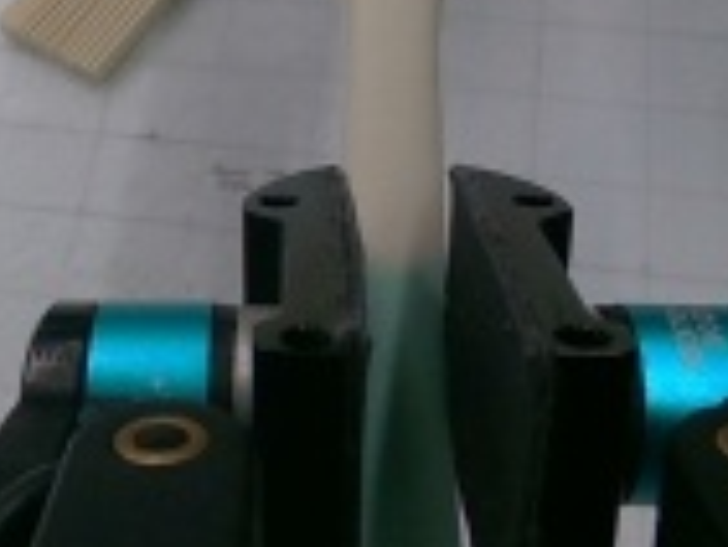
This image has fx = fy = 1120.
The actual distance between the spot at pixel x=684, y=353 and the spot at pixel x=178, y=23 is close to 200 millimetres.
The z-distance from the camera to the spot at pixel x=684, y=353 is 77 millimetres.
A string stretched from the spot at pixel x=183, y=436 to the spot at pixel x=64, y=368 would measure 14 millimetres.
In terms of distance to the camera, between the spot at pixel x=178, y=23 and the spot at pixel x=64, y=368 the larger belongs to the spot at pixel x=178, y=23.
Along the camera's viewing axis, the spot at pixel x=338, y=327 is 77 millimetres out.
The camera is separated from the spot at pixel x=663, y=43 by 252 millimetres.
